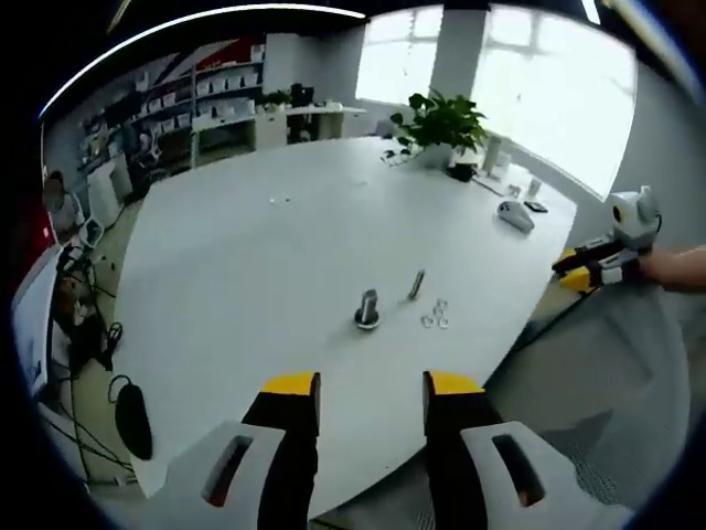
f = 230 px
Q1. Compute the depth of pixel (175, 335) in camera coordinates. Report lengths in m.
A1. 0.262 m.

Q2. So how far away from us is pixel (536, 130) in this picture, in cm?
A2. 170.8 cm.

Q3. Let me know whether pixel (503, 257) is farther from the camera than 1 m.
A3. No.

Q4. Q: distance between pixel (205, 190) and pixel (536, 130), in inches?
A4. 114.0 in.

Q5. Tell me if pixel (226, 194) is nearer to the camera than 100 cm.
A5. Yes.

